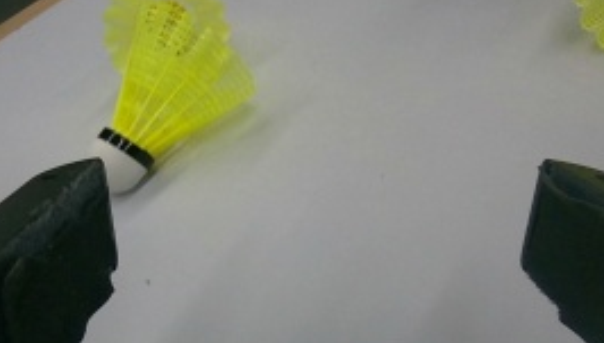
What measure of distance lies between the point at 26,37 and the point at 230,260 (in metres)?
0.31

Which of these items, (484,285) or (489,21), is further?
(489,21)

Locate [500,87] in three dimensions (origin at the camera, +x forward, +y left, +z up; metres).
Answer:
(0.225, -0.088, 0.037)

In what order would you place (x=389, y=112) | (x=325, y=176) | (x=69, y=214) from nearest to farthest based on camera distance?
(x=69, y=214)
(x=325, y=176)
(x=389, y=112)

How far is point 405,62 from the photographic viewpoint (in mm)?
254

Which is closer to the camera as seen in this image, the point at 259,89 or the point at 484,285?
the point at 484,285

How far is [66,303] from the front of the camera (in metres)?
0.08

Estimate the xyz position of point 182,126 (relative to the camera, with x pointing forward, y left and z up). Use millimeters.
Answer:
(227, 55, 21)

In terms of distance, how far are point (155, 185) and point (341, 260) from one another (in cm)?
10.0

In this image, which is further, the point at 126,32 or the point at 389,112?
the point at 126,32

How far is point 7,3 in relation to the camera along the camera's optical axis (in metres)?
1.63

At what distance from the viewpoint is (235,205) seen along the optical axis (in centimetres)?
20.5

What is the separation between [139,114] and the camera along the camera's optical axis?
8.52 inches

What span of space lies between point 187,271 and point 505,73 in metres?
0.17

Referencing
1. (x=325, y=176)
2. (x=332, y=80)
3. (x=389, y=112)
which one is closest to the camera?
(x=325, y=176)

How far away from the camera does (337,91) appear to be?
0.25m

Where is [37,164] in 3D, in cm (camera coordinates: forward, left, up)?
(25.8, 14.1, 0.4)

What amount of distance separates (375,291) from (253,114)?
4.76 inches

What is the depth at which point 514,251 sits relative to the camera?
0.536 ft

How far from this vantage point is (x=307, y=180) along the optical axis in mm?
207

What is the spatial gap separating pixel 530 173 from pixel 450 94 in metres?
0.06

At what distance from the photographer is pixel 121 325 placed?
0.17 meters
